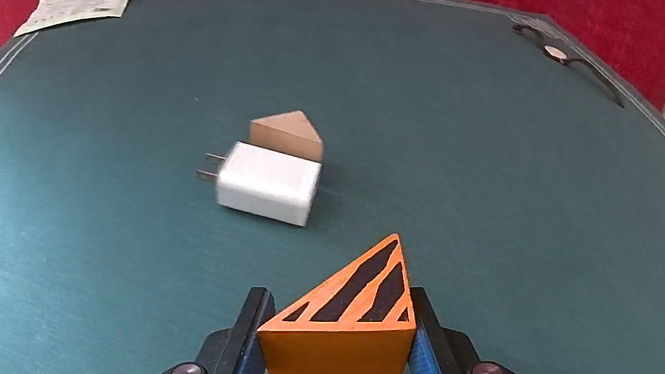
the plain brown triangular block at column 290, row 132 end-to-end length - 3.7 cm
